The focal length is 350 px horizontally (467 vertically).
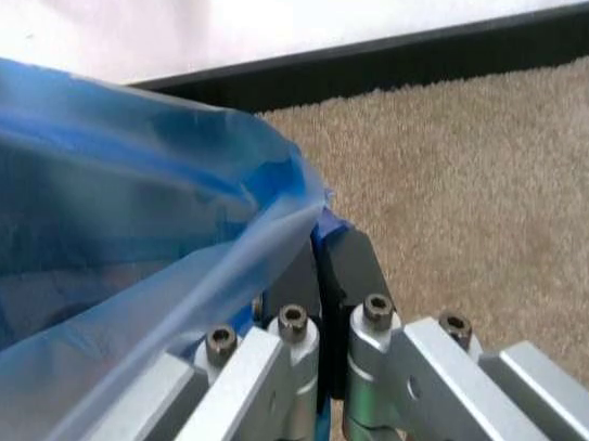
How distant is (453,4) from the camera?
34.2 centimetres

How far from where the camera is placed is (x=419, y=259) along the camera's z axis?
1.041ft

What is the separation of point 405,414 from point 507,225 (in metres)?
0.294

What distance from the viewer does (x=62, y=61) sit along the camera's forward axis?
0.335m

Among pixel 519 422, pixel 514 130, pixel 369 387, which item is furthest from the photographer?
pixel 514 130

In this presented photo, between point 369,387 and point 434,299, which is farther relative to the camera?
point 434,299

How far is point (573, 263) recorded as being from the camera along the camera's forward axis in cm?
30.5

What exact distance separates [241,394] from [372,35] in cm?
34.2

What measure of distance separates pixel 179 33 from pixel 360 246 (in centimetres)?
29.0

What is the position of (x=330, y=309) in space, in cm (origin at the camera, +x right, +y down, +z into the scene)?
(1.0, 1.9, 9.9)

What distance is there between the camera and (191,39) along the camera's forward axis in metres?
0.338

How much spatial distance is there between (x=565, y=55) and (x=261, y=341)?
457mm

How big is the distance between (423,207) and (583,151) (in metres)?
0.160

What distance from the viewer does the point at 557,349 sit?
27.8 centimetres

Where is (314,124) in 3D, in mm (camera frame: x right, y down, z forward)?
(21, -79, 390)

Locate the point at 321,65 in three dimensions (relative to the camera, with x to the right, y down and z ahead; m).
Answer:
(0.028, -0.121, 0.369)

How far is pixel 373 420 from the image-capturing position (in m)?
0.092

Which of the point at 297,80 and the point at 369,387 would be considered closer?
the point at 369,387

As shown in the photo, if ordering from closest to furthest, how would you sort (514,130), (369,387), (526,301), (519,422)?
(519,422)
(369,387)
(526,301)
(514,130)

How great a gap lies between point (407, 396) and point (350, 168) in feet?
0.961

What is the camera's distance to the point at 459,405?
0.065 m

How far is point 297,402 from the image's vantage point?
0.087 m

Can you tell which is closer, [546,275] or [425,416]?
[425,416]
